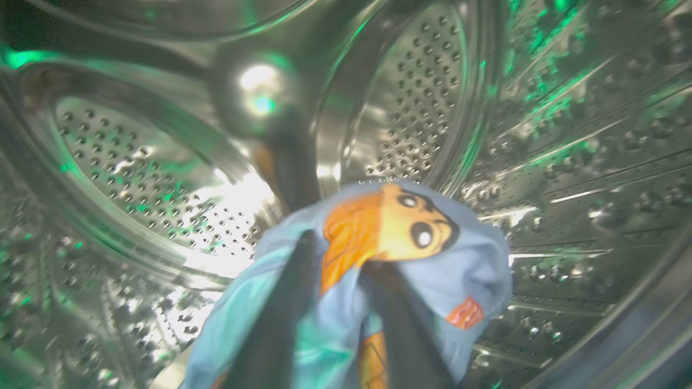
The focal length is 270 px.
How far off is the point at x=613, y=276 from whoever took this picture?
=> 16.6 cm
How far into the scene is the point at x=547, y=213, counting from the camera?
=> 21.7 cm
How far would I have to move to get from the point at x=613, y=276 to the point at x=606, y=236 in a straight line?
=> 2.7 cm
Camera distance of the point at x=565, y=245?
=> 20.0 cm
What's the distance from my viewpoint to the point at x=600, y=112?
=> 18.6 cm
